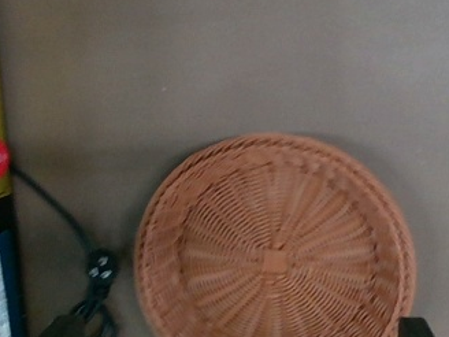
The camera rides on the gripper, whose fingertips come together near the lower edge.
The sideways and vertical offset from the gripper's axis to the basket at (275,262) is 0.004 meters right and 0.137 meters down.
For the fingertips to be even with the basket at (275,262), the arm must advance 0.408 meters.
